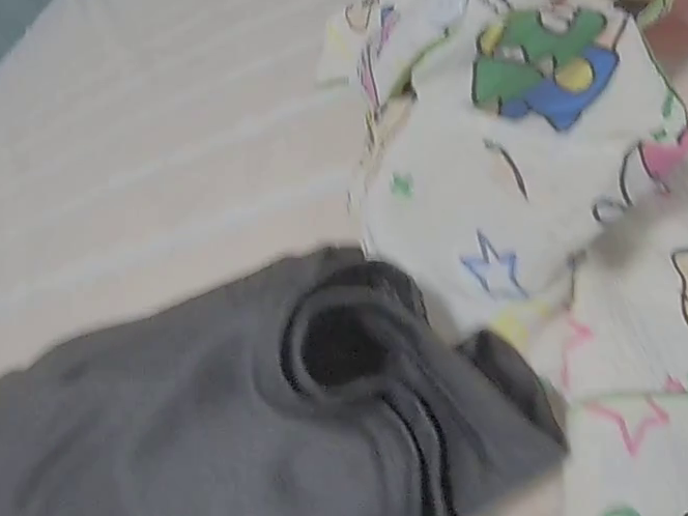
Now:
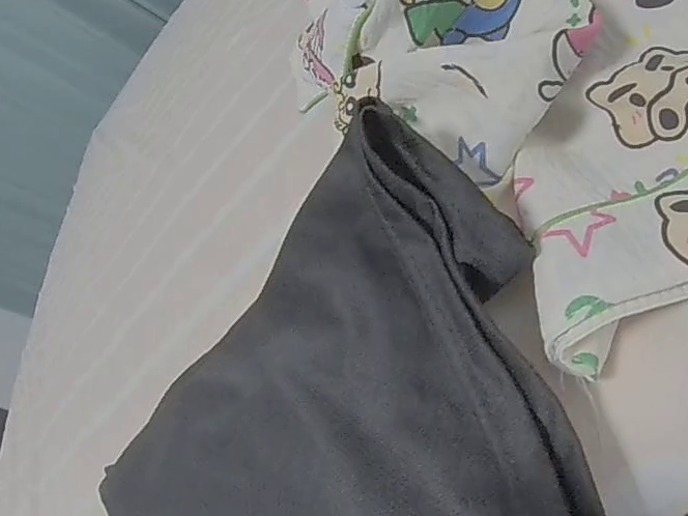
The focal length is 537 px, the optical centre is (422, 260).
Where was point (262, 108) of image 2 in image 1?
[270, 58]
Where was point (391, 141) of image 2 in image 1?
moved
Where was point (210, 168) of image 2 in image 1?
[187, 94]
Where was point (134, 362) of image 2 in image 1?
[25, 270]
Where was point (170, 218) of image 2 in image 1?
[121, 126]
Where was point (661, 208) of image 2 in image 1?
out of view
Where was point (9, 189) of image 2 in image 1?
out of view
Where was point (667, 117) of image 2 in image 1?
out of view
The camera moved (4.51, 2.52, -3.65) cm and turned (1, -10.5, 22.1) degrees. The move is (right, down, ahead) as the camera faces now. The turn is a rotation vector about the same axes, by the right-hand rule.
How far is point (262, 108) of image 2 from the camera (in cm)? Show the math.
In image 1: (270, 58)
Lens distortion: too large to triangulate
Estimated depth ≈ 43.8 cm
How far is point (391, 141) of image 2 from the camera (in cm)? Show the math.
In image 1: it moved, so can't triangulate
Estimated depth ≈ 18.3 cm
